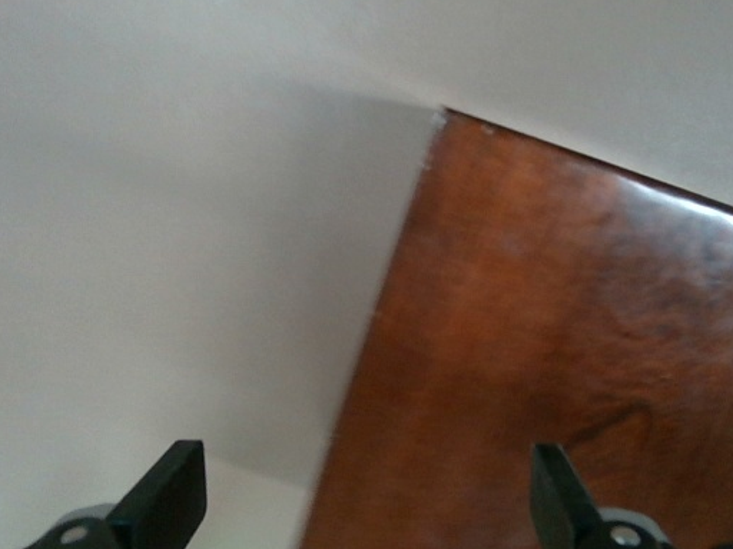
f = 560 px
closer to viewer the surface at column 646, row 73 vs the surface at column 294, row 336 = the surface at column 646, row 73
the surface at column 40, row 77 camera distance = 51.3 cm
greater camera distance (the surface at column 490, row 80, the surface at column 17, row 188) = the surface at column 17, row 188
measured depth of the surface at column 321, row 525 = 34.4 cm
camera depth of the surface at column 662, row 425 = 29.8 cm
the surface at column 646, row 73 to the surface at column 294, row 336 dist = 39.5 cm
